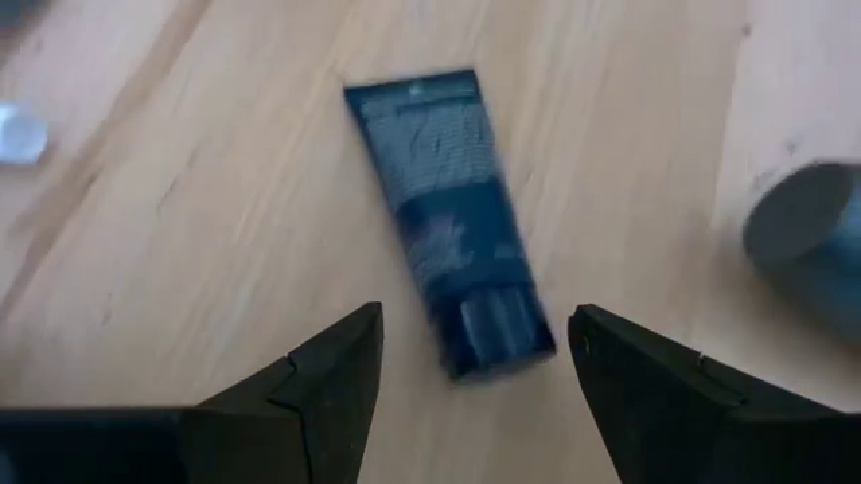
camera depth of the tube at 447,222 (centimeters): 11.1
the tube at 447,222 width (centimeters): 3.0
